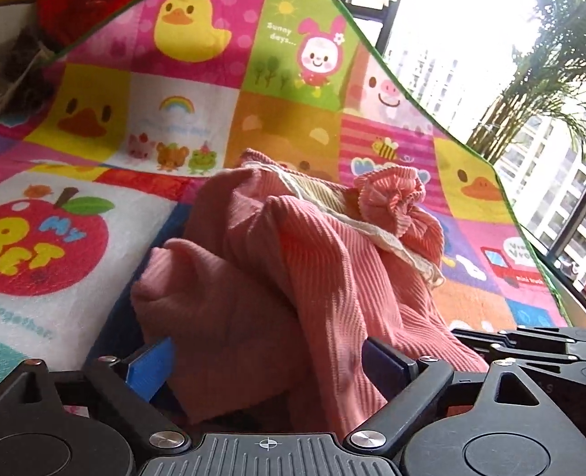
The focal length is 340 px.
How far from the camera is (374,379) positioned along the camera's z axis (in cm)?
12.3

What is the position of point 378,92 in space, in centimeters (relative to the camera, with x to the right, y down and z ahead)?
(16.6, -27.9, 60.4)

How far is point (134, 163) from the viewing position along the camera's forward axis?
20.18 inches

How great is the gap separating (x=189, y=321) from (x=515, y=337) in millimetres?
244

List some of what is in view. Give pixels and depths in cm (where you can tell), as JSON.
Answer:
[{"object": "palm plant", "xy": [562, 70]}, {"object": "colourful play mat", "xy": [37, 230], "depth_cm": 22.0}, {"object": "pink ribbed garment", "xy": [266, 276]}]

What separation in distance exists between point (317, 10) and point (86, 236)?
0.51 meters

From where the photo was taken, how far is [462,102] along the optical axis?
7.104ft

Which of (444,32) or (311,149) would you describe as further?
(444,32)

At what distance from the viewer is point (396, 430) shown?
0.208 ft

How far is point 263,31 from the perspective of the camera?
477mm

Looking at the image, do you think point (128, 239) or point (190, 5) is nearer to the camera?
point (128, 239)

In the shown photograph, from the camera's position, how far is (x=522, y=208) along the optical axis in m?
1.92

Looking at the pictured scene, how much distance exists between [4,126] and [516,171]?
2.55 m

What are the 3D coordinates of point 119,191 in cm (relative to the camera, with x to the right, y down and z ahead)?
(-16.5, -4.7, 29.7)

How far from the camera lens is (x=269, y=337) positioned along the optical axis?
0.16 metres

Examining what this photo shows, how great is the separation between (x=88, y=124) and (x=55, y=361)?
1.712ft

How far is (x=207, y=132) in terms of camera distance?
0.54 meters

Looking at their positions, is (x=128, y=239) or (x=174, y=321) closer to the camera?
(x=174, y=321)
